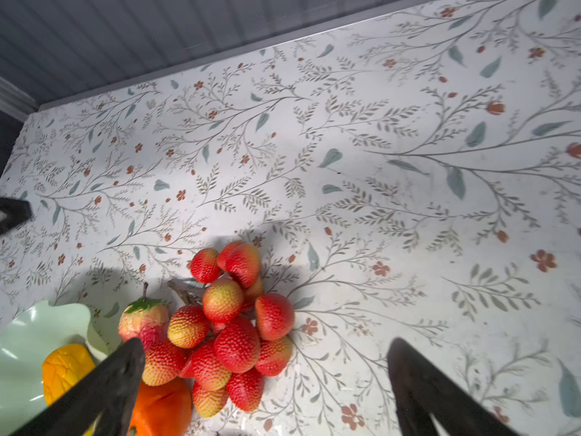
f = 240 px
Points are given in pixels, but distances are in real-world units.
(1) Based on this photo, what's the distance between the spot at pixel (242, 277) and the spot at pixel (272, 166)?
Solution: 0.152 metres.
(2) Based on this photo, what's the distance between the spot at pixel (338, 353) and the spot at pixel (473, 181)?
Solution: 0.208 metres.
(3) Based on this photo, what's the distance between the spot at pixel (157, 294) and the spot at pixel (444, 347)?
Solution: 0.319 metres.
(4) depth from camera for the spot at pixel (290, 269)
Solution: 0.278 metres.
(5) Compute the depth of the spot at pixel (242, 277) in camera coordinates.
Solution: 0.229 metres.
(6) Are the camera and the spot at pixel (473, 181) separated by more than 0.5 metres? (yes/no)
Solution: No.
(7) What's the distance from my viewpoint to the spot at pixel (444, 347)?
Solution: 0.228 metres.
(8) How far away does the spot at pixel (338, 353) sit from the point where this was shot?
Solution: 0.244 metres.
